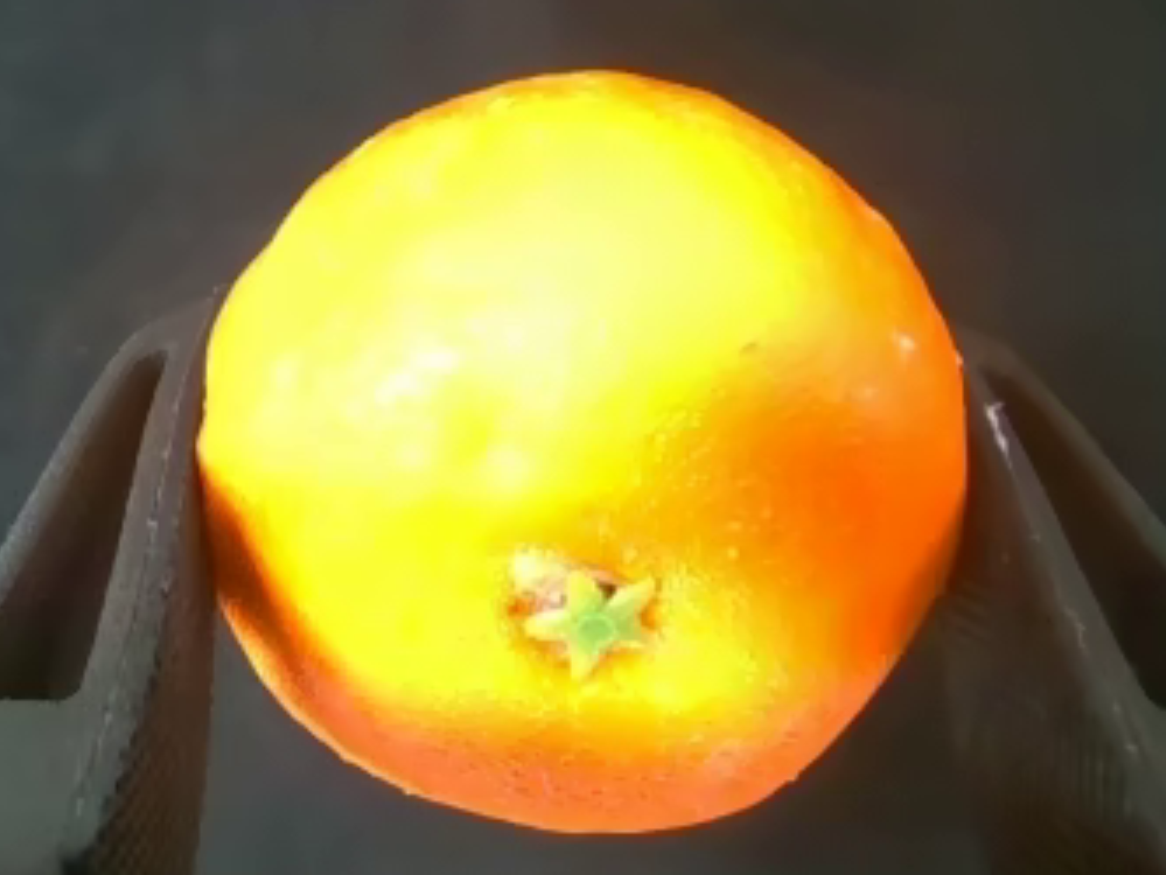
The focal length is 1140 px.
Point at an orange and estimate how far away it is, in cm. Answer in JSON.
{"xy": [583, 421], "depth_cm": 9.0}
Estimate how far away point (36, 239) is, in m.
0.20
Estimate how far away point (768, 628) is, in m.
0.10
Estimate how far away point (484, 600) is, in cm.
9.4
